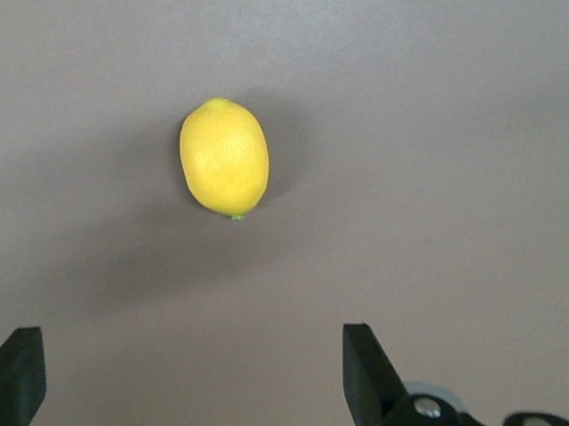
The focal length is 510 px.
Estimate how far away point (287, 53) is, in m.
0.396
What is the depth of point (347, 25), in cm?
39.1
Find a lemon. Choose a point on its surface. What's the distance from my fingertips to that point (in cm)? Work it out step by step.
Where the fingertips would meet: at (194, 331), depth ≈ 16.4 cm
Lemon: at (222, 138), depth ≈ 35.6 cm
Ahead = object depth − fingertip depth = 35.6 − 16.4 = 19.2 cm
Right of the fingertips ≈ 0.7 cm
Down from the fingertips ≈ -6.5 cm
Straight-line distance = √(ahead² + right² + down²) = √(19.2² + 0.7² + (-6.5)²) = 20.3 cm
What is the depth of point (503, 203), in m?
0.412
